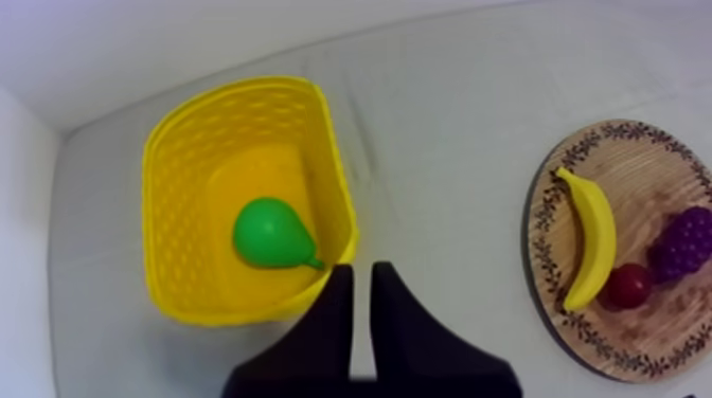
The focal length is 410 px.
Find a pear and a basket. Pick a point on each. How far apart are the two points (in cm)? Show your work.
Pear: at (271, 233), depth: about 38.2 cm
Basket: at (159, 212), depth: about 37.3 cm
Difference in the image plane: about 11.6 cm
Depth difference = 38.2 - 37.3 = 0.9 cm
Distance = sqrt(difference in the image plane^2 + depth difference^2) = sqrt(11.6^2 + 0.9^2) = 11.6 cm
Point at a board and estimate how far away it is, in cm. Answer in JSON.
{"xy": [636, 332], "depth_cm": 35.7}
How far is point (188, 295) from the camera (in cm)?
36.5
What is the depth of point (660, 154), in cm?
42.3
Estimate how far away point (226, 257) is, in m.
0.439
